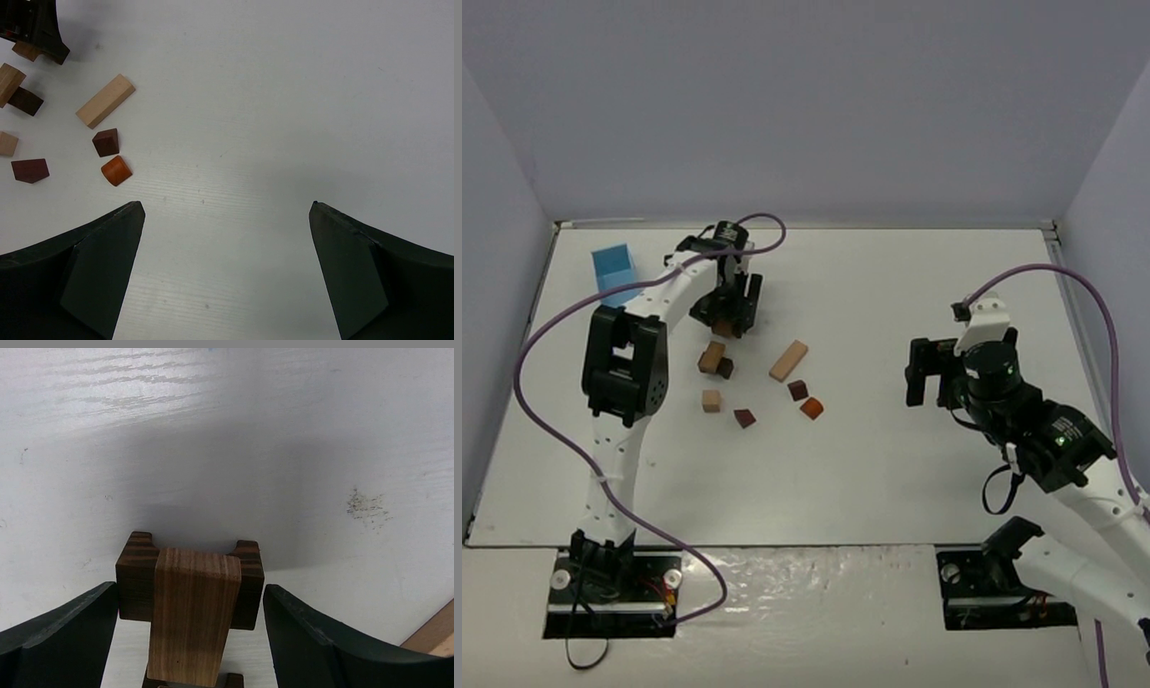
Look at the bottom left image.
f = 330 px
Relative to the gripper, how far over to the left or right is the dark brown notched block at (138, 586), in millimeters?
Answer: 21mm left, roughly.
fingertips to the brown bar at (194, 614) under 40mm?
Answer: Yes.
